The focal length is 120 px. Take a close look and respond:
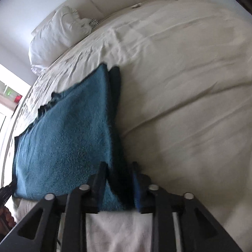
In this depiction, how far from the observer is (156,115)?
122 millimetres

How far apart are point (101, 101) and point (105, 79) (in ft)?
0.15

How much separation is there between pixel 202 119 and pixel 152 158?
2.41 inches

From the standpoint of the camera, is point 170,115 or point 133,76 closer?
point 170,115

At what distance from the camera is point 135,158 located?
0.11 metres

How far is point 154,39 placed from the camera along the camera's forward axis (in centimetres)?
20.8

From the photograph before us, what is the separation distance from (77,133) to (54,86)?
1.156ft

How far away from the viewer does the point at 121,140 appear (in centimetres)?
12.7

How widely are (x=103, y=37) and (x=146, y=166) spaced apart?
0.57 metres

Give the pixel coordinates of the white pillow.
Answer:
(55,38)

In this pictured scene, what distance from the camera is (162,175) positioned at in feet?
0.30

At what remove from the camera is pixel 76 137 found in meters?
0.15

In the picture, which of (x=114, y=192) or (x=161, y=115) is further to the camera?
(x=161, y=115)

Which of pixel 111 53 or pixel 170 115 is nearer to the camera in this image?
pixel 170 115

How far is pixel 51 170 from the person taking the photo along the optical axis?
14.9 cm

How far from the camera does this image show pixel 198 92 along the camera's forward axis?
109mm

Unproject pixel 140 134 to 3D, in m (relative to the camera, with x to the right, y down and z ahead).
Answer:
(0.015, 0.008, 0.121)

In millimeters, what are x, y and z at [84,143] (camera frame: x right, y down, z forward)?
(-51, 22, 139)
